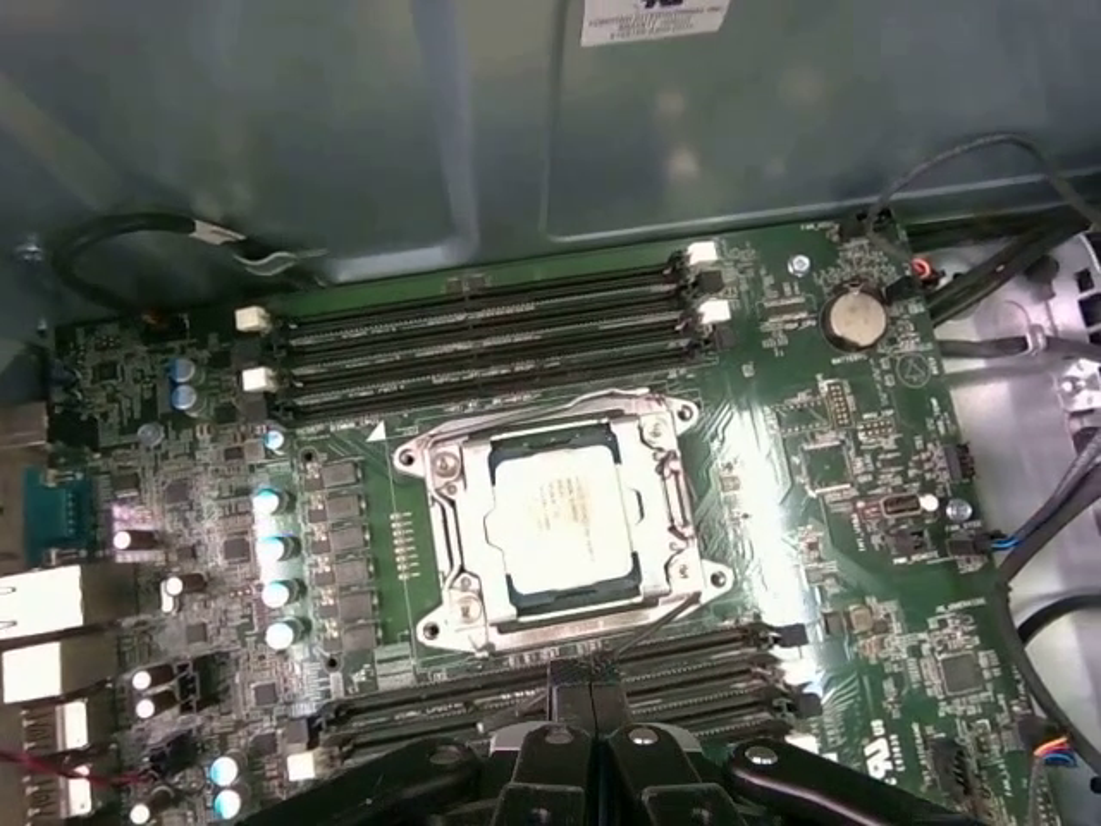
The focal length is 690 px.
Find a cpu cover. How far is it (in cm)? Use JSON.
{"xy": [664, 498], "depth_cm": 22.2}
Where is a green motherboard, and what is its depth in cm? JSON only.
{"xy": [828, 517], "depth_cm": 23.0}
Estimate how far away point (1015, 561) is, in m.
0.21
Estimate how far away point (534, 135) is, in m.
0.17
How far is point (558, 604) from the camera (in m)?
0.22
